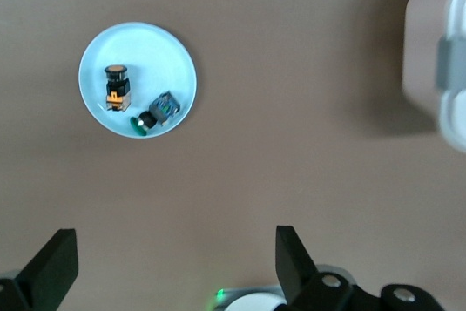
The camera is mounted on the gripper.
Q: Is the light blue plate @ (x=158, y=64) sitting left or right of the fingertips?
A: left
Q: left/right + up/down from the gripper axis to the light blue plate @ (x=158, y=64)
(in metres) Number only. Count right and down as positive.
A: (-0.055, -0.098)
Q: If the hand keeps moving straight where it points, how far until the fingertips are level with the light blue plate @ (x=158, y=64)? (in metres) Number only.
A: 0.379
